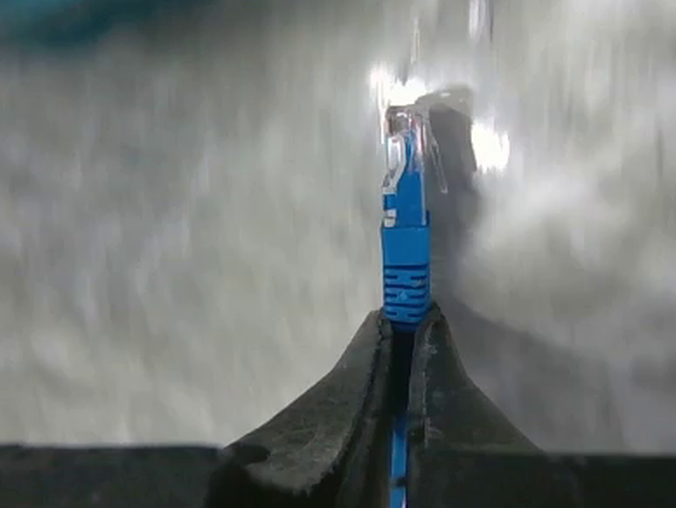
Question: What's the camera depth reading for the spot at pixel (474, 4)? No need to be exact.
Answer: 124 millimeters

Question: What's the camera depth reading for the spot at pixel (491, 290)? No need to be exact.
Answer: 141 millimeters

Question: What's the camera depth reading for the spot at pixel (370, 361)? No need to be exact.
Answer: 113 millimeters

